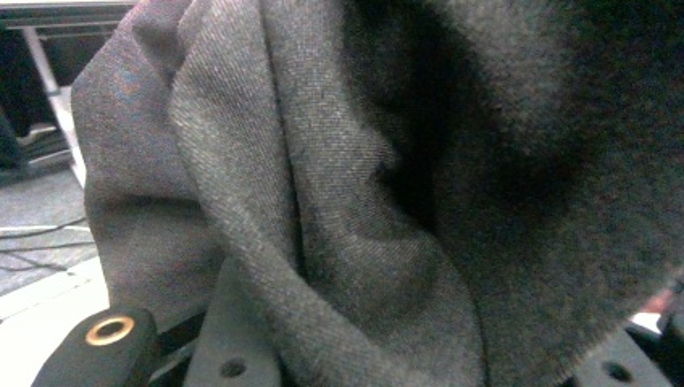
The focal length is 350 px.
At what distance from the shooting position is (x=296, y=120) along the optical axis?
0.068m

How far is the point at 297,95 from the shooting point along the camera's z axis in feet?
0.224

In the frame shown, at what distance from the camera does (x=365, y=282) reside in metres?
0.068

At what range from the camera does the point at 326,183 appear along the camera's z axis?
0.069m

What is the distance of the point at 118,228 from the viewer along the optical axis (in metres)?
0.110

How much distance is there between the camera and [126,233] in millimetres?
109

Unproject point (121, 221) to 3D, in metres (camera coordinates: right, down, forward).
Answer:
(-0.069, 0.009, 0.109)

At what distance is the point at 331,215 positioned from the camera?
0.069 meters

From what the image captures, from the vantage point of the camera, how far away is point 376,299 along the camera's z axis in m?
0.068

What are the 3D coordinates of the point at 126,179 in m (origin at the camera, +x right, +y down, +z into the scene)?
(-0.064, -0.004, 0.103)

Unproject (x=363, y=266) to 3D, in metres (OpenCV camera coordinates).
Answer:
(0.004, 0.014, 0.068)

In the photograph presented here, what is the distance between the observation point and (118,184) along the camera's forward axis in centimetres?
10.3
